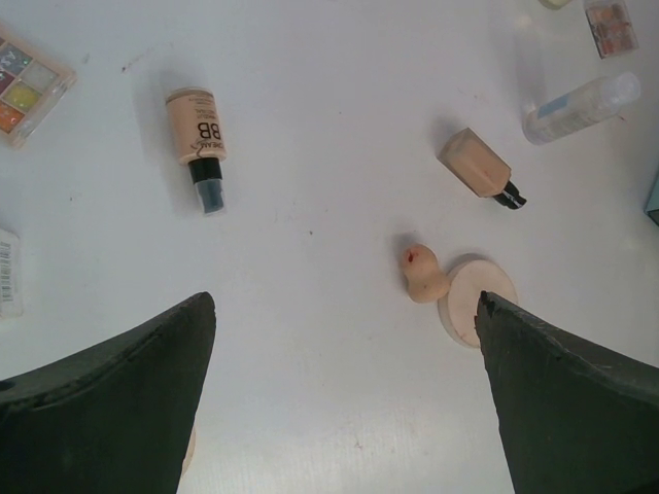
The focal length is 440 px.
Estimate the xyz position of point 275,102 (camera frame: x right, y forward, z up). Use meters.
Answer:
(-0.047, 0.392, 0.127)

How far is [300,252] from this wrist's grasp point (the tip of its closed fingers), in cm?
23.8

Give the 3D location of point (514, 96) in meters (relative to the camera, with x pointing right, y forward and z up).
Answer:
(0.210, 0.492, 0.171)

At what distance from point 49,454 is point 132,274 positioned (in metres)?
0.289

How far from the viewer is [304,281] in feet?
1.258

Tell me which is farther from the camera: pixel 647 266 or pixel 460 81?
pixel 647 266

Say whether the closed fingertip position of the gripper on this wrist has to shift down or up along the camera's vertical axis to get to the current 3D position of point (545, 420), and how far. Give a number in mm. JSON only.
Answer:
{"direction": "down", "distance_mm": 20}

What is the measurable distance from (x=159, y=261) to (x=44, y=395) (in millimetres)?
290

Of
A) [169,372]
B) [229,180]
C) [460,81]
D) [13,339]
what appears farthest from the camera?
[460,81]

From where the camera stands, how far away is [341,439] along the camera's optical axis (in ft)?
1.245

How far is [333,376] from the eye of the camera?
38.3 centimetres

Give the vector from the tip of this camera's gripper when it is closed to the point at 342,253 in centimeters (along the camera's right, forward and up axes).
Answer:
(0.7, 24.9, 1.2)

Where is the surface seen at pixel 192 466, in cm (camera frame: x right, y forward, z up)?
(-10.4, 33.7, -16.6)

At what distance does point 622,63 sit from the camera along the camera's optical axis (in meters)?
0.565

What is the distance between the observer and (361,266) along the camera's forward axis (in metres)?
0.403

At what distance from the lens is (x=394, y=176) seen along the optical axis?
42.5cm

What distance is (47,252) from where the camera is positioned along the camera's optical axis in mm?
321

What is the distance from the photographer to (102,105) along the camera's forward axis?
0.344 m

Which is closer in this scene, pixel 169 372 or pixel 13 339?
pixel 169 372

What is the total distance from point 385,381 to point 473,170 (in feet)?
0.717

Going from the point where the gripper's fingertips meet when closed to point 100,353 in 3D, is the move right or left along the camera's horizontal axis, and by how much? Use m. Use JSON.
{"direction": "left", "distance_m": 0.053}

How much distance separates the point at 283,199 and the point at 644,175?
19.09 inches

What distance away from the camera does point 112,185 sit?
1.116ft

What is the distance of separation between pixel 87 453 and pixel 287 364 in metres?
0.299

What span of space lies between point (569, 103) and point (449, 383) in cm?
30.4

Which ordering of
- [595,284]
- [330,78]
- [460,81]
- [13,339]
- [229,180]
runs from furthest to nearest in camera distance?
[595,284] → [460,81] → [330,78] → [229,180] → [13,339]

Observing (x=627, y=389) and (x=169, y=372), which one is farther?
(x=169, y=372)
